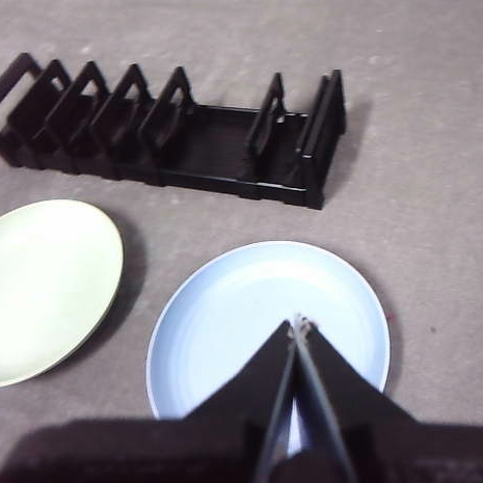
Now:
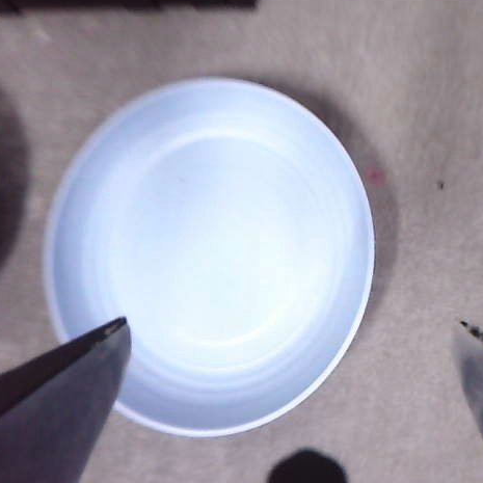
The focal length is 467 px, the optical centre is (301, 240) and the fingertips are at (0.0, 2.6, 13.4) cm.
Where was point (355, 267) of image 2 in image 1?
[374, 370]
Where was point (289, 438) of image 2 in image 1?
out of view
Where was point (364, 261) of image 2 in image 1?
[381, 366]
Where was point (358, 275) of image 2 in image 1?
[376, 377]
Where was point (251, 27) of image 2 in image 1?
[317, 219]
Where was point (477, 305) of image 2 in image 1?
[455, 414]
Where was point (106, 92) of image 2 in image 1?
[213, 242]
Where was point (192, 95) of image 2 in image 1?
[276, 248]
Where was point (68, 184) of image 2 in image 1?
[176, 294]
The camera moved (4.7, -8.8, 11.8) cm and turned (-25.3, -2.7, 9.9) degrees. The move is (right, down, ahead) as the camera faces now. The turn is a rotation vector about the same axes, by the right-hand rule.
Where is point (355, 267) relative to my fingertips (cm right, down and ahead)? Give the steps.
Same point in image 1: (374, 370)
Lens distortion: small
Corrected for the turn = (374, 370) rotated by (25.3, 2.7, -9.9) degrees = (399, 145)
Parallax in y = 145 - 267 = -122 px
Pixels from centre = 145 - 240 = -95 px
Depth = (focal length × move down - pixels from centre × move ahead) / parallax = (467 × (-8.8) - (-95) × 11.8) / (-122) = (-4109.6 - (-1121)) / (-122) = -2988.6 / (-122) = 24.5 cm
Right of the camera = (x - centre x) × depth / focal length = (355 - 301) × 24.5 / 467 = 2.8 cm
Down from the camera = (y - centre y) × depth / focal length = (267 - 240) × 24.5 / 467 = 1.4 cm
Offset = (right, down, depth) - fingertips = (2.8, 1.4, 24.5) - (0.0, 2.6, 13.4) = (2.8, -1.2, 11.1) cm
Between the fingers? no
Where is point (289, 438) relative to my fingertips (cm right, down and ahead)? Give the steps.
Same point in image 1: out of view, so can't triangulate
Depth by eye ≈ 27.1 cm
Right of the camera = (x - centre x) × depth / focal length = (289 - 301) × 27.1 / 467 = -0.7 cm
Down from the camera = (y - centre y) × depth / focal length = (438 - 240) × 27.1 / 467 = 11.5 cm
Offset = (right, down, depth) - fingertips = (-0.7, 11.5, 27.1) - (0.0, 2.6, 13.4) = (-0.7, 8.9, 13.7) cm
Between the fingers? no
